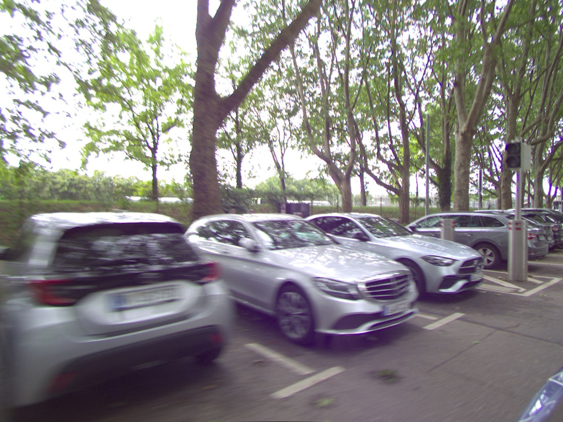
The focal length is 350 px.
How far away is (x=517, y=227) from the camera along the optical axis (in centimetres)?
745

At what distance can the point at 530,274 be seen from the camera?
7.66 m

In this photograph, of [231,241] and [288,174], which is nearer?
[231,241]

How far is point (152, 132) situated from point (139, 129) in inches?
258

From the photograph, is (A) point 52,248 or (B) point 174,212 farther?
(B) point 174,212

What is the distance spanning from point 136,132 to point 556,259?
2670 cm

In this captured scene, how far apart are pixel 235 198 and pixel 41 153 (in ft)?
45.9

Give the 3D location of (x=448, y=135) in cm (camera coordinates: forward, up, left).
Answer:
(3147, 654, -1499)

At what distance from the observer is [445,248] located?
5.82 m

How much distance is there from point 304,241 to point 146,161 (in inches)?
827

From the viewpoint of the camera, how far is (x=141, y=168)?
2639 centimetres

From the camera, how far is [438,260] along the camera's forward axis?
19.2ft

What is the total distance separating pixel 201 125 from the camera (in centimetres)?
799

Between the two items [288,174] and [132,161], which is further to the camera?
[288,174]

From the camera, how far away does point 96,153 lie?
2337 centimetres

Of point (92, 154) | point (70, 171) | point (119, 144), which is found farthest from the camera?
point (92, 154)

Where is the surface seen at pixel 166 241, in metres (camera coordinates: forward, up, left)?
(3.35, -0.28, 1.10)

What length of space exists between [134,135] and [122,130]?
163 cm

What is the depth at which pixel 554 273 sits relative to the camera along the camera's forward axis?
822cm

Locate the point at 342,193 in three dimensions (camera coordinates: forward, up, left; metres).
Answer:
(22.81, 1.09, -3.97)

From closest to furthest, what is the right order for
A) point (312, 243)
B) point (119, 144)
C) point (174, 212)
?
1. point (174, 212)
2. point (312, 243)
3. point (119, 144)

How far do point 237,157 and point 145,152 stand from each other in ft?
22.4

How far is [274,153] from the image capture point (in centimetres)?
3498
